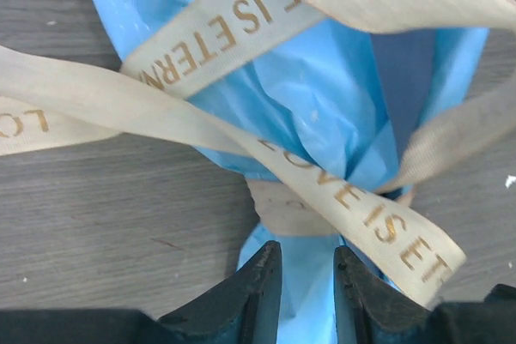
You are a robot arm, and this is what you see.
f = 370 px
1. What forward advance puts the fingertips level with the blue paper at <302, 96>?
Close to 0.034 meters.
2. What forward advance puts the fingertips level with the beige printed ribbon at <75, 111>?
Close to 0.047 meters.
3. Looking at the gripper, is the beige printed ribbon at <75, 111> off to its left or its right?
Going by the photo, left.
